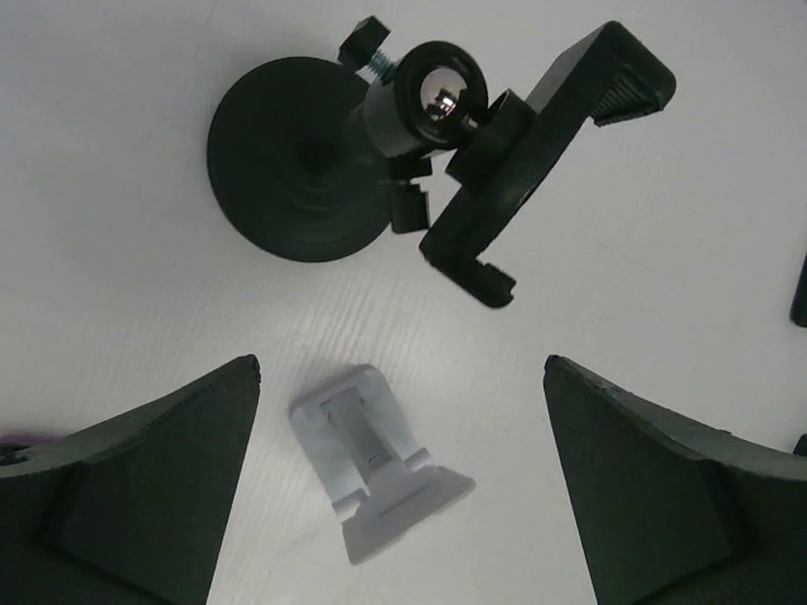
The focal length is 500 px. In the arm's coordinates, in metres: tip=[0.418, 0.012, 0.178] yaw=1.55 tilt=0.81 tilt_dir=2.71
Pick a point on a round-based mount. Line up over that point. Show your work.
Round-based mount: at (307, 213)
Going straight down, the gripper lands at: (301, 299)
Offset right in the picture ≈ 0.003 m
Offset up in the picture ≈ 0.051 m
Picture right, in the arm's axes = (cos(yaw), sin(yaw)) = (cos(1.55), sin(1.55)) = (0.021, 1.000)
Picture up, in the arm's axes = (-sin(yaw), cos(yaw)) = (-1.000, 0.021)
Move = offset right · picture right + offset up · picture up = 0.003 · (0.021, 1.000) + 0.051 · (-1.000, 0.021) = (-0.051, 0.004) m
Goal = tip + move = (0.418, 0.012) + (-0.051, 0.004) = (0.367, 0.016) m
Distance to move = √((-0.051)² + 0.004²) = 0.051 m
Lined up before the move (within 0.02 m)? 0.051 ≥ 0.02, so no
